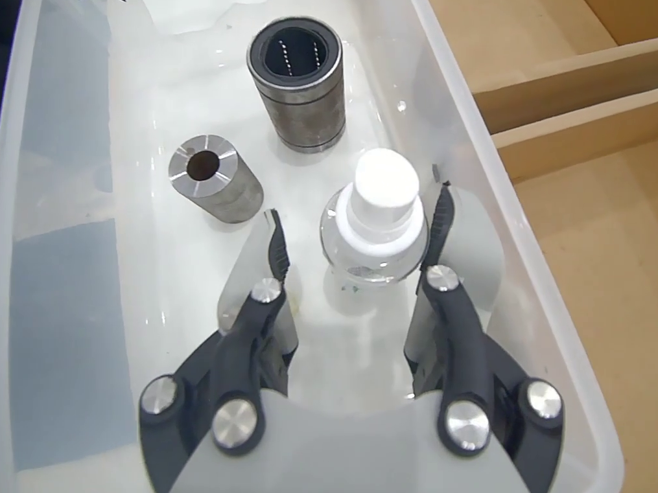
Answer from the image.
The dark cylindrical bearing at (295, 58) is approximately 4.6 cm in width.
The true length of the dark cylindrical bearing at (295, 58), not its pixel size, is 8.0 cm.
